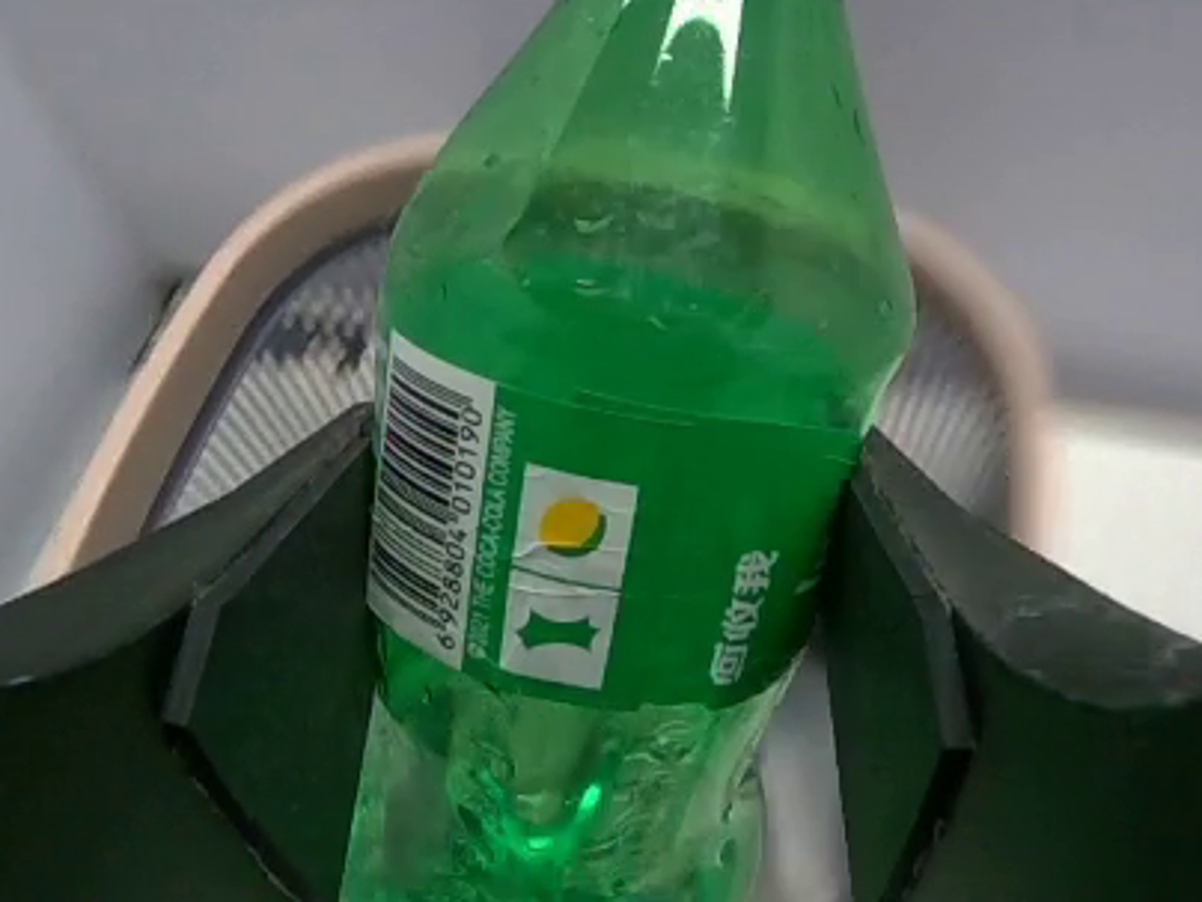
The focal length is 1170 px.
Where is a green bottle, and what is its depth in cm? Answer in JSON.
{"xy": [626, 436], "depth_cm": 10.5}
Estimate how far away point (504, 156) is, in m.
0.111
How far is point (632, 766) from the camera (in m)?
0.122
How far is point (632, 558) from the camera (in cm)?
10.9
